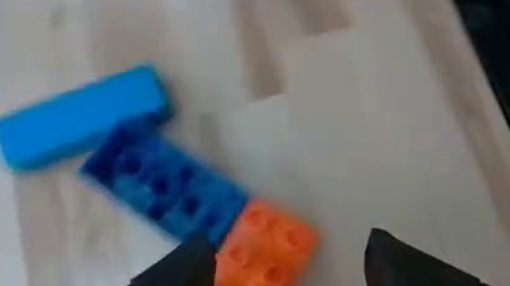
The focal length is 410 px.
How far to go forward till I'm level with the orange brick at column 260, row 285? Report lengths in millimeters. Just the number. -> 36
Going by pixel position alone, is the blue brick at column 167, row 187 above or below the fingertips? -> Above.
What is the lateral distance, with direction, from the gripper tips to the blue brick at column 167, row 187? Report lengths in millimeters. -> left 44
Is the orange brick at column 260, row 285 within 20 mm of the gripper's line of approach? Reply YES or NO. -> NO.
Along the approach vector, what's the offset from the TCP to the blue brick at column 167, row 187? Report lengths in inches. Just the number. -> 2
